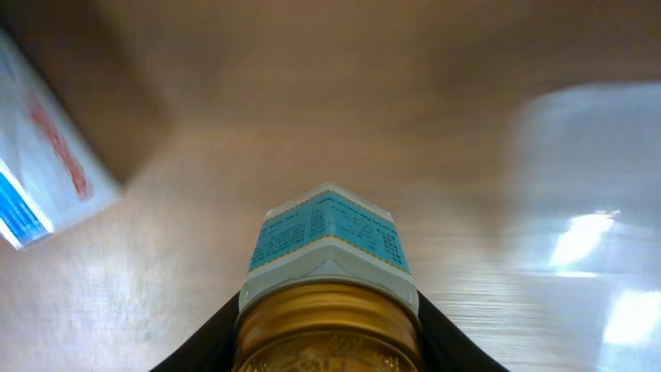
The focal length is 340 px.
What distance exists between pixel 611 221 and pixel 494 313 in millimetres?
87

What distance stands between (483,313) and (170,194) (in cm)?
20.4

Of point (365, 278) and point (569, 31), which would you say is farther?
point (569, 31)

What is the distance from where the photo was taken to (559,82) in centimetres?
17.0

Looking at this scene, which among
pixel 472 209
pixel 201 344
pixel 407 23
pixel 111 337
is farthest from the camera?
pixel 111 337

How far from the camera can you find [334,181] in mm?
186

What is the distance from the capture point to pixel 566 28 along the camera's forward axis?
0.162 m

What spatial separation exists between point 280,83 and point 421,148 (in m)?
0.081

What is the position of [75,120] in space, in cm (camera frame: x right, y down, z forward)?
(-13.5, -3.5, 17.5)

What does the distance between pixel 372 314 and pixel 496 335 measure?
193mm

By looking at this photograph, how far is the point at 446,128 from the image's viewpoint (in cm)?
17.7

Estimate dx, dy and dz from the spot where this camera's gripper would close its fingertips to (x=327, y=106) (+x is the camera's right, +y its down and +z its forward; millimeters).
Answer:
(-1, -75, 78)

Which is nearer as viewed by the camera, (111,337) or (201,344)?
(201,344)

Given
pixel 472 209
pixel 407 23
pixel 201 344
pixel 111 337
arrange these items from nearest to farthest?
pixel 201 344
pixel 407 23
pixel 472 209
pixel 111 337

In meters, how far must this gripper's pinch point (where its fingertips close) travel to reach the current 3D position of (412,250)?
0.114

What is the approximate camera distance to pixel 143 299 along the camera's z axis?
20.9cm

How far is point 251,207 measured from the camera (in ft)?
0.624

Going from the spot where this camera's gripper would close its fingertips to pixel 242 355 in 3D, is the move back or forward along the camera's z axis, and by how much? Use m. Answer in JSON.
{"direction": "back", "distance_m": 0.030}

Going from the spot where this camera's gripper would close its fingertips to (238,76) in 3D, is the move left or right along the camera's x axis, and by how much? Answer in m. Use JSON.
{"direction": "left", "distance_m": 0.047}

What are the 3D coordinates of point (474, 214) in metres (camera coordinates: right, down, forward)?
(0.081, 0.015, 0.191)

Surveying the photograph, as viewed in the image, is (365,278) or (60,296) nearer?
(365,278)

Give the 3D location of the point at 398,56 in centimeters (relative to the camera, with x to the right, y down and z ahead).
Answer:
(3.3, -6.5, 16.6)

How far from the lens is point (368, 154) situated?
0.181m

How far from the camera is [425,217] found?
0.192 meters

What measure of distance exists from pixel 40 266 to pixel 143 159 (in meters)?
0.100

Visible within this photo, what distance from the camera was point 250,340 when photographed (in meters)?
0.065

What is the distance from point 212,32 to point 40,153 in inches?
3.69
